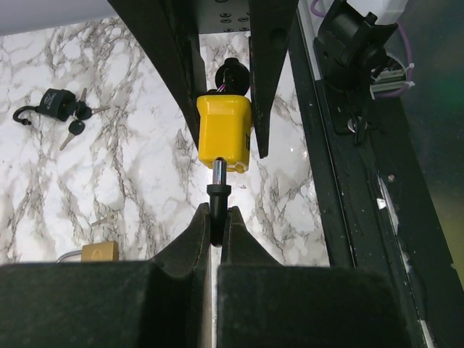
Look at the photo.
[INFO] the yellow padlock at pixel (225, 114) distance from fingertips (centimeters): 5.1
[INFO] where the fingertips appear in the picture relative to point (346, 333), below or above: above
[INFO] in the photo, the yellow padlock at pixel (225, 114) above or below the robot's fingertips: above
